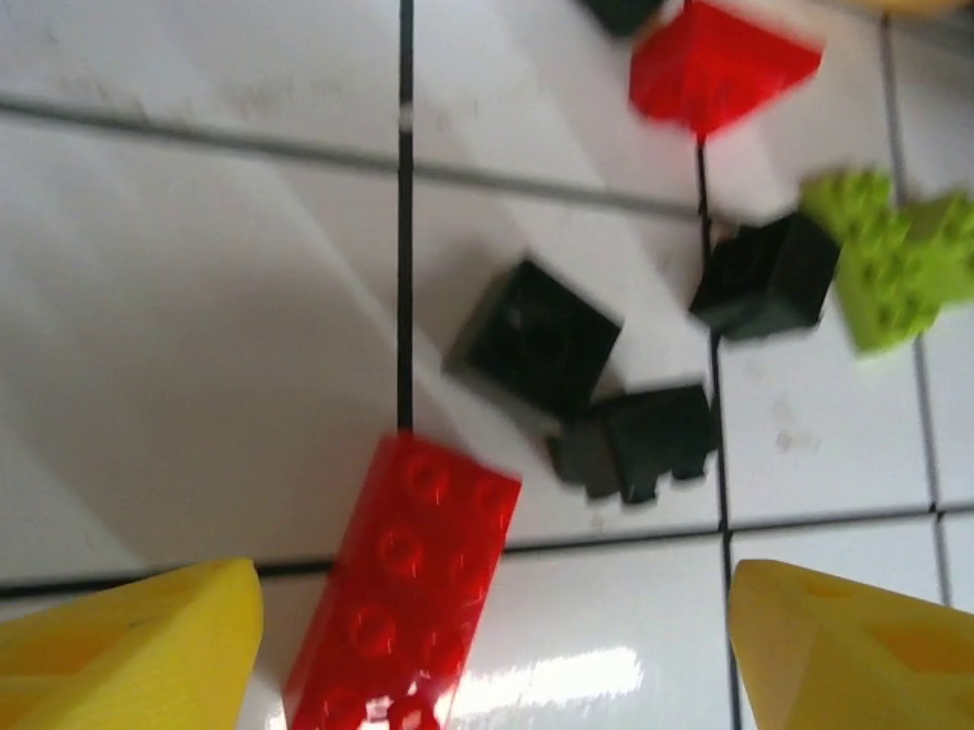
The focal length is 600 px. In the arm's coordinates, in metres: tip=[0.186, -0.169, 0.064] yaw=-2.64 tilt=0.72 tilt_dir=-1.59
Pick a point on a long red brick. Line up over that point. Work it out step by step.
Long red brick: at (404, 586)
Going straight down, the gripper lands at: (423, 553)
Offset right in the image ≈ -0.004 m
Offset up in the image ≈ -0.007 m
Image right, in the arm's axes = (cos(yaw), sin(yaw)) = (cos(-2.64), sin(-2.64)) = (-0.877, -0.481)
Image up, in the arm's axes = (-sin(yaw), cos(yaw)) = (0.481, -0.877)
Move = offset right · image right + offset up · image up = -0.004 · (-0.877, -0.481) + (-0.007) · (0.481, -0.877) = (0.000, 0.008) m
Goal = tip + move = (0.186, -0.169) + (0.000, 0.008) = (0.186, -0.161) m
Length of the move = √(0.000² + 0.008²) = 0.008 m
Lined up before moving (within 0.02 m)? 0.008 < 0.02, so yes
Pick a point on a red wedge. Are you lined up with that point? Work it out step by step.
Red wedge: at (716, 61)
Going straight down, the gripper lands at: (423, 553)
Offset right in the image ≈ 0.078 m
Offset up in the image ≈ 0.127 m
Image right, in the arm's axes = (cos(yaw), sin(yaw)) = (cos(-2.64), sin(-2.64)) = (-0.877, -0.481)
Image up, in the arm's axes = (-sin(yaw), cos(yaw)) = (0.481, -0.877)
Move = offset right · image right + offset up · image up = 0.078 · (-0.877, -0.481) + 0.127 · (0.481, -0.877) = (-0.007, -0.149) m
Goal = tip + move = (0.186, -0.169) + (-0.007, -0.149) = (0.179, -0.318) m
Length of the move = √((-0.007)² + (-0.149)²) = 0.149 m
Lined up (within 0.02 m)? 0.149 ≥ 0.02, so no
